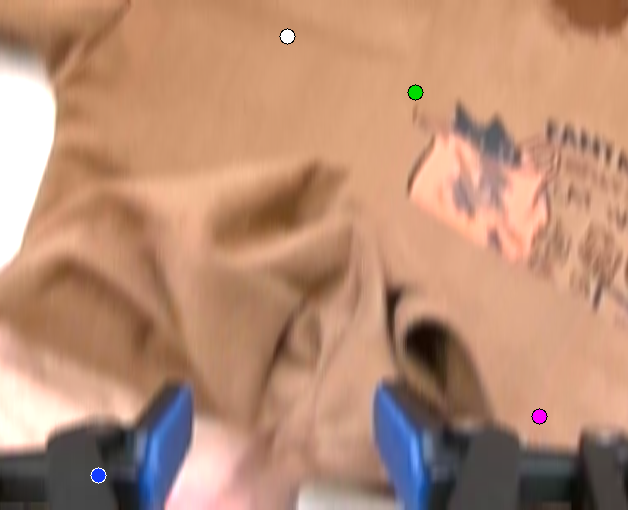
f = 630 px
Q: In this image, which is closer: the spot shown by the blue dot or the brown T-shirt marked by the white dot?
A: The spot shown by the blue dot, by the look of it.
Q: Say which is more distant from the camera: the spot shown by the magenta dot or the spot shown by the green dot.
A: Farther: the spot shown by the green dot
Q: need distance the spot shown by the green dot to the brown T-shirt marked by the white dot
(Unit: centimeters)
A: Roughly 7.1 cm in a straight line.
